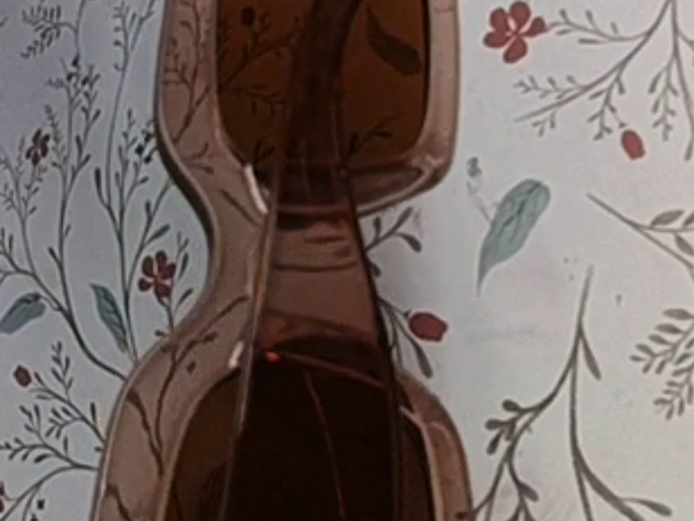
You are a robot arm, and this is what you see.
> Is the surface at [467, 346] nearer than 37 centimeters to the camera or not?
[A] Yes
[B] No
A
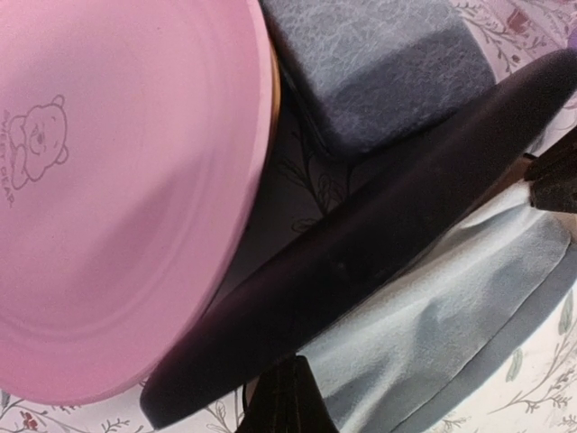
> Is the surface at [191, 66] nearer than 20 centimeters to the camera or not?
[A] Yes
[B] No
A
